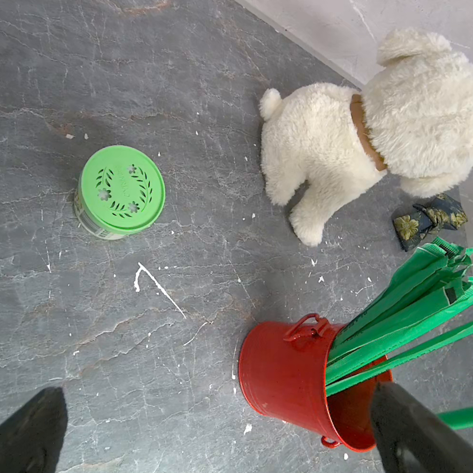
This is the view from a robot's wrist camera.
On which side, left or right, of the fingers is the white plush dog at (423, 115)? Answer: right
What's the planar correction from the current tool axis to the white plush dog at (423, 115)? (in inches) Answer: 7.3 inches to the right; 1.6 inches up
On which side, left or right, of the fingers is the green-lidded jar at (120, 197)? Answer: left
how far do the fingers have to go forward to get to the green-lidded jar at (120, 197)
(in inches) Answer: about 6.8 inches
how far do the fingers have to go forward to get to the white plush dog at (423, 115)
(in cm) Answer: about 24.2 centimeters
